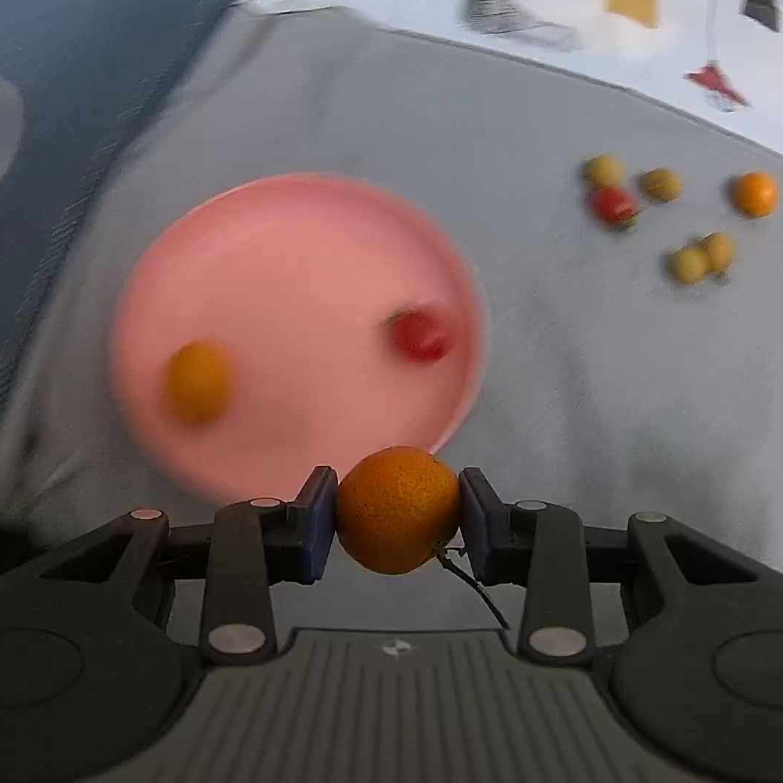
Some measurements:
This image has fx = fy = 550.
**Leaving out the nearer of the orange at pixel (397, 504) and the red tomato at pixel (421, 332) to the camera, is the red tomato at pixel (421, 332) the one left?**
yes

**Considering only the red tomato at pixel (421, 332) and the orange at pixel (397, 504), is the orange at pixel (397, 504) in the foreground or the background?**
the foreground

